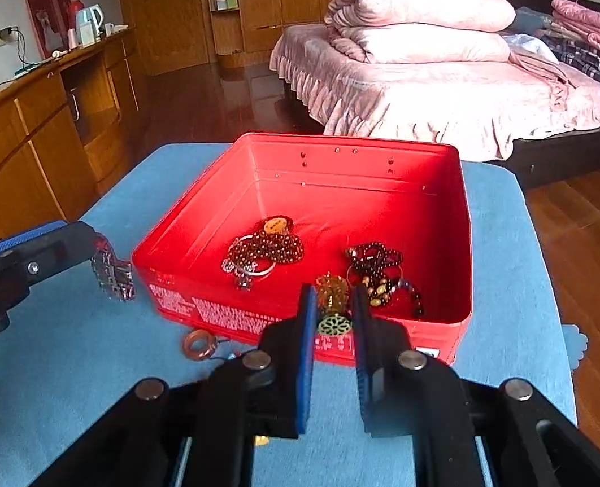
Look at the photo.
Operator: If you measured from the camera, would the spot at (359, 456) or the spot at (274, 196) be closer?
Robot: The spot at (359, 456).
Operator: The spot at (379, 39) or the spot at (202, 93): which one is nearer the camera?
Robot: The spot at (379, 39).
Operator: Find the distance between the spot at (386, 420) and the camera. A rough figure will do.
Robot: 7 cm.
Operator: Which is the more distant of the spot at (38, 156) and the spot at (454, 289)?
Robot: The spot at (38, 156).
